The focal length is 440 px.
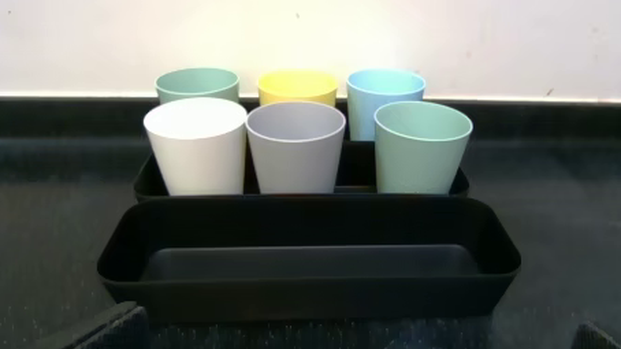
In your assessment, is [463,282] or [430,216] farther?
[430,216]

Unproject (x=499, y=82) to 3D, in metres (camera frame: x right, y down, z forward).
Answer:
(0.207, -0.099, 0.478)

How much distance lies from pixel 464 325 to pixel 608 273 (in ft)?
0.433

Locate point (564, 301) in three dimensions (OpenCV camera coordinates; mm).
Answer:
(175, 88, 289)

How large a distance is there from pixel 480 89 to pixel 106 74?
1.312ft

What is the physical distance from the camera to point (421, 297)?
0.259m

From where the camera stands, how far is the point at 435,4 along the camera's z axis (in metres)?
0.438

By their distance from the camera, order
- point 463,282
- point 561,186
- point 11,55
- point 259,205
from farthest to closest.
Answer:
point 11,55, point 561,186, point 259,205, point 463,282

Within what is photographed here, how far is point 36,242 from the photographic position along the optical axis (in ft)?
1.170

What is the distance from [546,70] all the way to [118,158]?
1.526ft

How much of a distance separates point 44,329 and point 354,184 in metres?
0.255

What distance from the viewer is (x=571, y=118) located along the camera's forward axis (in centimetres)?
48.5

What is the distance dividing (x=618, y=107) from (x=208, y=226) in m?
0.462

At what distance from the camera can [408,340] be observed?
26.6cm

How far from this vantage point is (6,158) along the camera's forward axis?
18.75 inches

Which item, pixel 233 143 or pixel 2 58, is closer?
pixel 233 143

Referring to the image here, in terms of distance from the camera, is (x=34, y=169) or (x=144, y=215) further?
(x=34, y=169)

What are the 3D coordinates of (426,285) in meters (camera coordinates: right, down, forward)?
(0.067, 0.065, 0.251)

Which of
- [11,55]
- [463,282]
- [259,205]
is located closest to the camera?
[463,282]

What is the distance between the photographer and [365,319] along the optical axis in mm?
276

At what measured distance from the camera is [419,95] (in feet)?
1.271

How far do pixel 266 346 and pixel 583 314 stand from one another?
0.210 meters

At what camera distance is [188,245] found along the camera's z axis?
34.1cm
